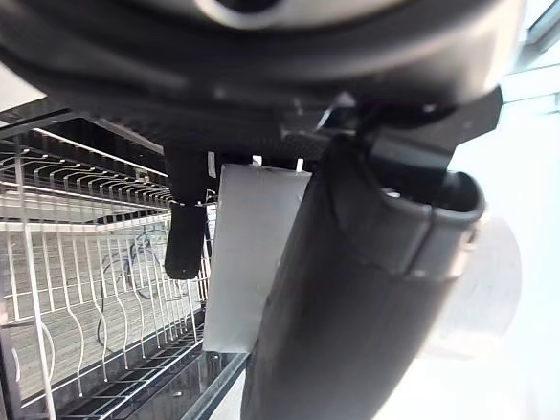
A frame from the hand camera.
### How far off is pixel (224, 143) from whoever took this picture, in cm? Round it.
around 8 cm

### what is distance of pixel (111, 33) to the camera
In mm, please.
around 45 mm

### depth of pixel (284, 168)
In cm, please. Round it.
around 12 cm

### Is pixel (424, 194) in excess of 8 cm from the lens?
no

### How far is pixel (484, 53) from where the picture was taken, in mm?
around 46 mm

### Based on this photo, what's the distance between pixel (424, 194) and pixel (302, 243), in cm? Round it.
around 3 cm

